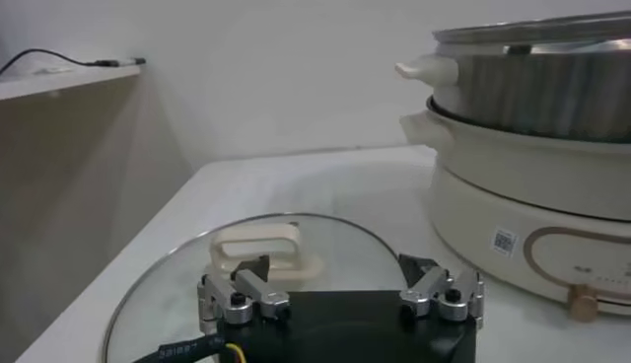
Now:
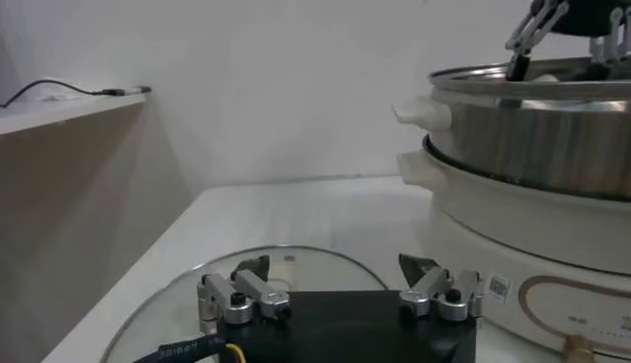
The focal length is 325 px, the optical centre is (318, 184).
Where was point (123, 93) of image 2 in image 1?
[117, 64]
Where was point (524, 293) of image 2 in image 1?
[529, 246]
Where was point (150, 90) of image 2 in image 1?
[144, 61]
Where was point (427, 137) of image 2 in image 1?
[431, 98]
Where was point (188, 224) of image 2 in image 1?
[189, 196]
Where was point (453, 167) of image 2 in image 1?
[458, 122]
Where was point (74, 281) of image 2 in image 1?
[77, 259]
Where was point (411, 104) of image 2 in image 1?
[415, 60]
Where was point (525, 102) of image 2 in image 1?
[535, 47]
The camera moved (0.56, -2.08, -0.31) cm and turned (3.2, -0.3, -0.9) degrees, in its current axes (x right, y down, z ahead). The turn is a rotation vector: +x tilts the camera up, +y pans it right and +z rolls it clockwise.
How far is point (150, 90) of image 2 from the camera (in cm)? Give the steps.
Match in image 1: (144, 61)
Lens distortion: small
With the camera's turn undone = (144, 61) rotated by (-3.2, 0.3, 0.9) degrees = (151, 79)
Disparity in y = 79 - 90 = -11 px
Pixels from centre = 79 - 184 = -105 px
Depth = (focal length * move down - pixels from centre * move ahead) / disparity = (325 * (-2.08) - (-105) * (-0.31)) / (-11) = (-676 - 32.55) / (-11) = -708.55 / (-11) = 64.4 cm
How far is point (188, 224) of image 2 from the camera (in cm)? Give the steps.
Match in image 1: (189, 196)
Lens distortion: small
With the camera's turn undone = (189, 196) rotated by (-3.2, 0.3, 0.9) degrees = (190, 212)
Disparity in y = 212 - 224 = -12 px
Pixels from centre = 212 - 184 = 28 px
Depth = (focal length * move down - pixels from centre * move ahead) / disparity = (325 * (-2.08) - 28 * (-0.31)) / (-12) = (-676 - (-8.68)) / (-12) = -667.32 / (-12) = 55.6 cm
